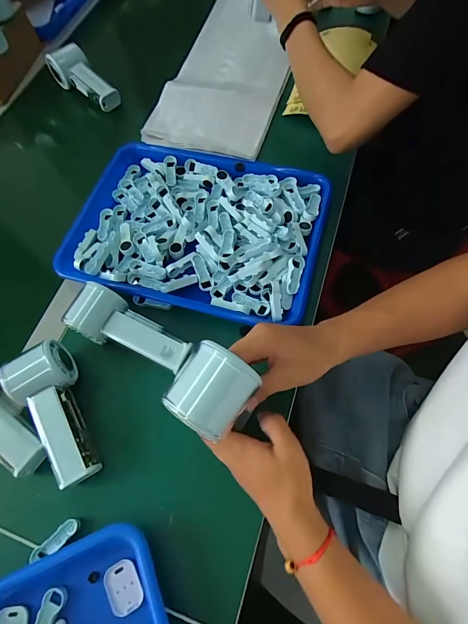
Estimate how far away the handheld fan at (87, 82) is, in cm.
58.2
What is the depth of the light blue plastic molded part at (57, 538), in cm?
33.2
